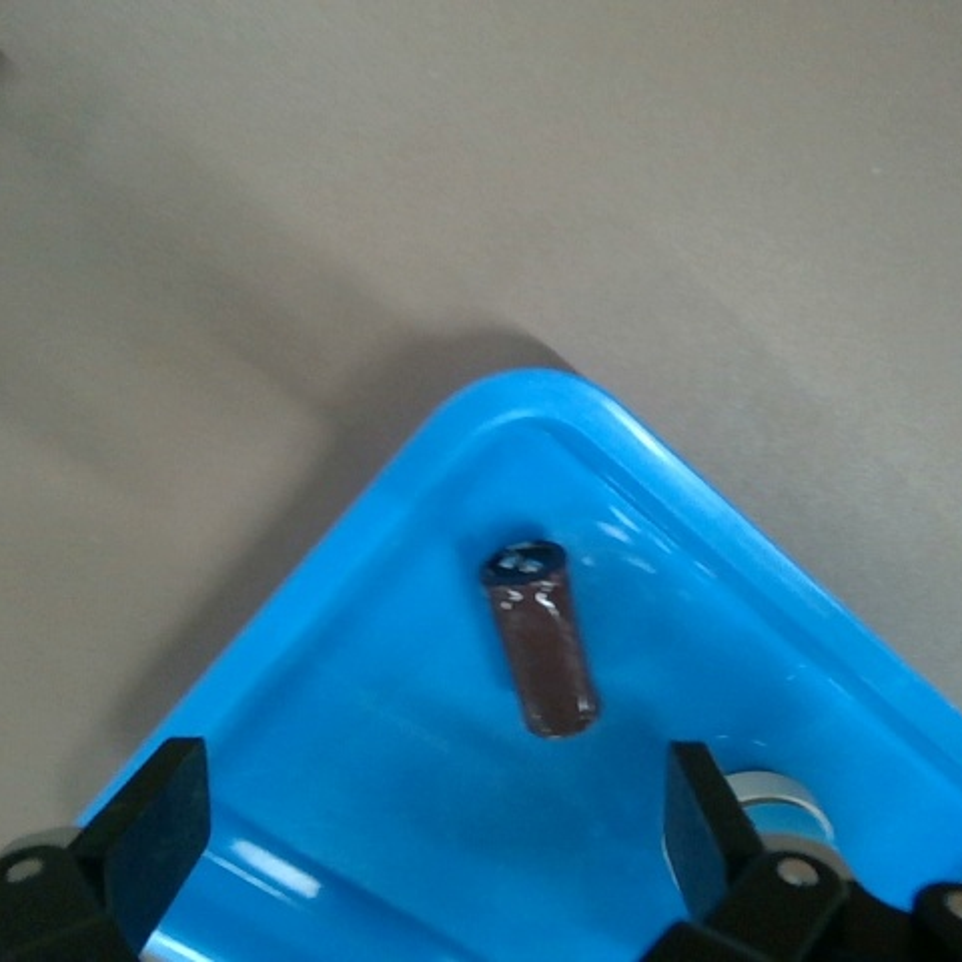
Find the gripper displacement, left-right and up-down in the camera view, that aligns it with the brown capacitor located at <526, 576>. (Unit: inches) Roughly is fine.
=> 1 to the right / 1 up
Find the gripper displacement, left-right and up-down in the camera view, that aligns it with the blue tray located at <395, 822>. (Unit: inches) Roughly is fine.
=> 1 to the left / 3 down
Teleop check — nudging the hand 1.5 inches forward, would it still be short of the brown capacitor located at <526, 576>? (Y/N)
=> Y.
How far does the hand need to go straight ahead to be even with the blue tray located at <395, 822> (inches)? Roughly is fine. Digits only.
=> 5
